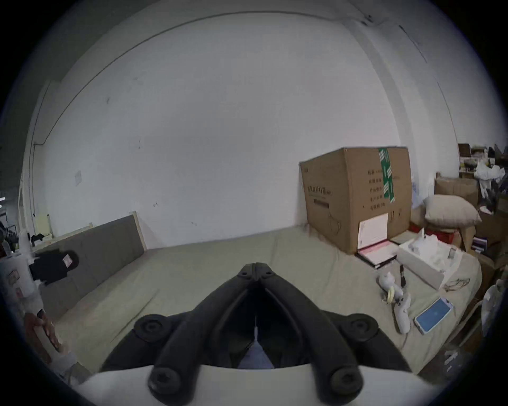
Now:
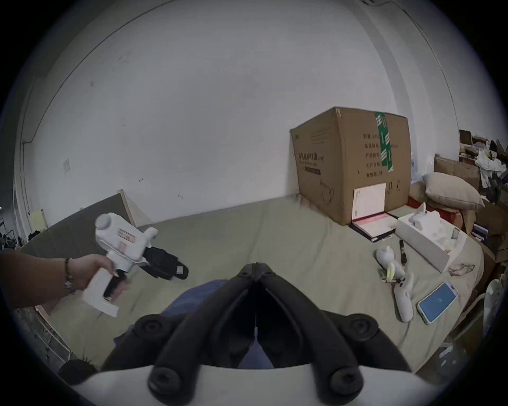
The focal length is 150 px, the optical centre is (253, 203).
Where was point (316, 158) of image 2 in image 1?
[324, 192]
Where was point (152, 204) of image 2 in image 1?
[165, 228]
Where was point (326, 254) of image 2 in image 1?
[335, 281]
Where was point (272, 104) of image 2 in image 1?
[283, 138]
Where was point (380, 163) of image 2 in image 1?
[382, 195]
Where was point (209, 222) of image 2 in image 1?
[222, 250]
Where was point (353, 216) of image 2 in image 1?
[358, 246]
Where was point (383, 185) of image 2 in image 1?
[386, 215]
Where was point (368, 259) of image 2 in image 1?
[371, 284]
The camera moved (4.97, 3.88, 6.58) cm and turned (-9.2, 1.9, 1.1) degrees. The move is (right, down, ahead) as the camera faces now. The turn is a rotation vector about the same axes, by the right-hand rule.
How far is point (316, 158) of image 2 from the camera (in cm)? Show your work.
Same point in image 1: (324, 192)
Lens distortion: too large to triangulate
Estimated depth ≈ 72.6 cm
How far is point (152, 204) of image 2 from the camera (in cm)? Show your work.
Same point in image 1: (165, 228)
Lens distortion: too large to triangulate
Estimated depth ≈ 109.9 cm
